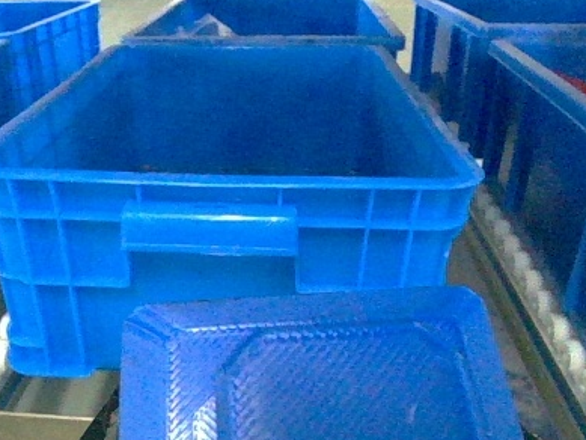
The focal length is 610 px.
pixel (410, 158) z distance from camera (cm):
52.1
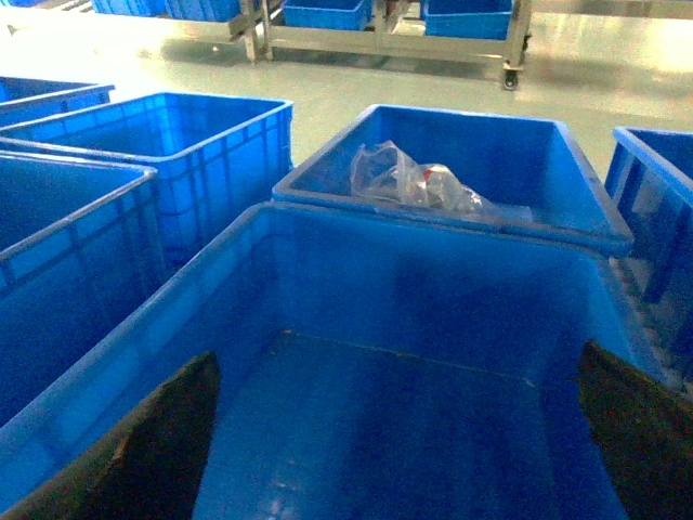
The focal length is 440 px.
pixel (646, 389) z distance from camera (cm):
8.0
